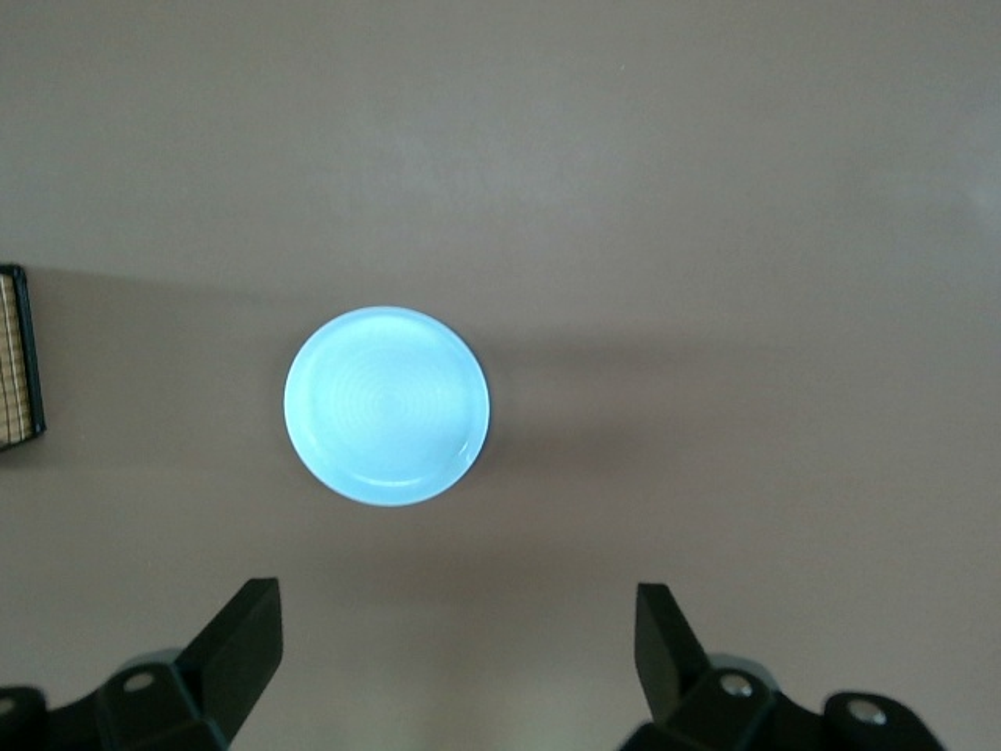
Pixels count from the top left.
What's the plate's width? 186 millimetres.
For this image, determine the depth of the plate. 562 millimetres.
